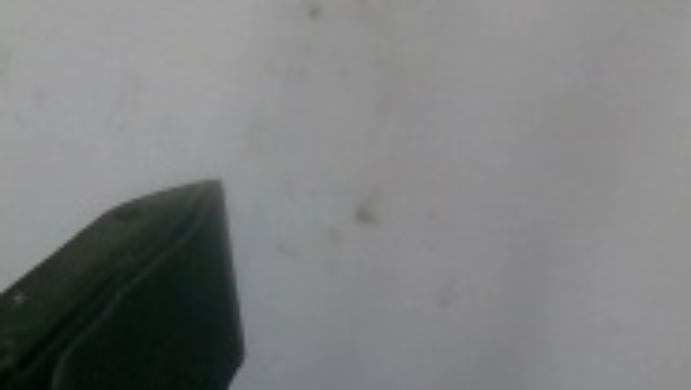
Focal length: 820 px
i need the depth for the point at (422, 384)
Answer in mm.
The camera is 298 millimeters from the point at (422, 384).
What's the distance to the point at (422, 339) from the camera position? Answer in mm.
Around 298 millimeters.
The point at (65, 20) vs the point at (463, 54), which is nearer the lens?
The point at (463, 54) is closer to the camera.
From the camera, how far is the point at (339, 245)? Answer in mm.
Its depth is about 306 millimeters.
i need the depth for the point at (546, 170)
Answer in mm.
Roughly 281 millimeters from the viewpoint.
